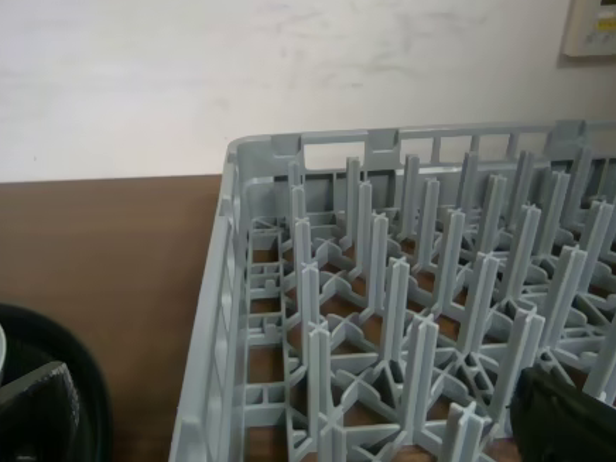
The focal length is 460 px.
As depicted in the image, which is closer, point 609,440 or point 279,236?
point 609,440

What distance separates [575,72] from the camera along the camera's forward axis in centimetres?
57.9

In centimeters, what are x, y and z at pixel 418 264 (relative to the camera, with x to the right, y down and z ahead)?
(9.6, 2.9, 40.4)

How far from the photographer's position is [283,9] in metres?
0.526

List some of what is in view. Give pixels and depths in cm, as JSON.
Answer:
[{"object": "large round black tray", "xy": [91, 397], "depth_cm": 28.6}]

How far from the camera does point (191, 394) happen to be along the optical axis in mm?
181

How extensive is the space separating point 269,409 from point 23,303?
265 mm

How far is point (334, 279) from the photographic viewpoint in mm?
370

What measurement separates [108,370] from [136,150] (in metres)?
0.362

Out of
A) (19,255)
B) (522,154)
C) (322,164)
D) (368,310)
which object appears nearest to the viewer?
(368,310)

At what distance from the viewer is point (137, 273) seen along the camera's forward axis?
1.421 ft

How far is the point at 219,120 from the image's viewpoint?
0.592m

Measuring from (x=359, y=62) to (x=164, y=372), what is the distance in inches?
16.57

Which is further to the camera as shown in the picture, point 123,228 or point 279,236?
point 123,228

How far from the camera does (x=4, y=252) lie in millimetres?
471

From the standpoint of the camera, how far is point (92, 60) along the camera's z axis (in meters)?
0.546

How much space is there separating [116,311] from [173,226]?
14.5cm

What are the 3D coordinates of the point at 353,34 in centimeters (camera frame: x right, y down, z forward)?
(5.5, -23.5, 54.4)
